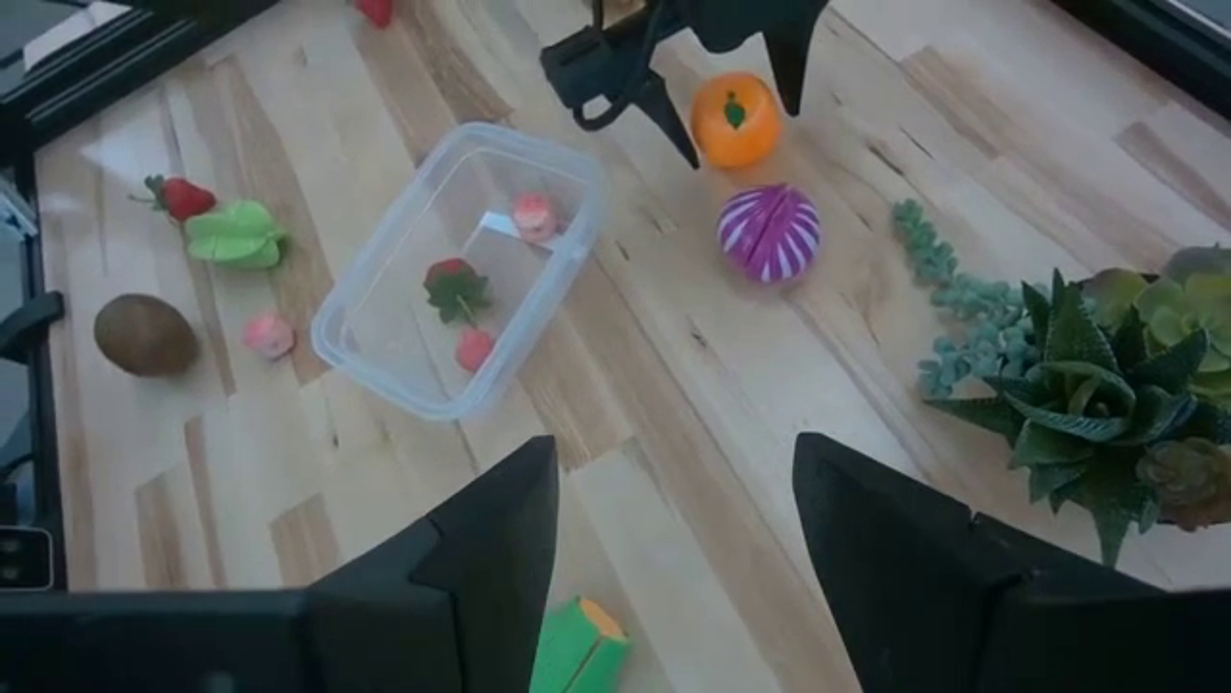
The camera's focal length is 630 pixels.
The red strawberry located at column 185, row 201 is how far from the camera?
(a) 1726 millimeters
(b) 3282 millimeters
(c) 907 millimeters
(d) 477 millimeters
(d) 477 millimeters
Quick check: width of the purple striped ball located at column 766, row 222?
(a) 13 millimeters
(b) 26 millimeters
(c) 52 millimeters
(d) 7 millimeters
(c) 52 millimeters
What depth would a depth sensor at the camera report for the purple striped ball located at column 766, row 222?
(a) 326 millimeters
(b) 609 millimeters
(a) 326 millimeters
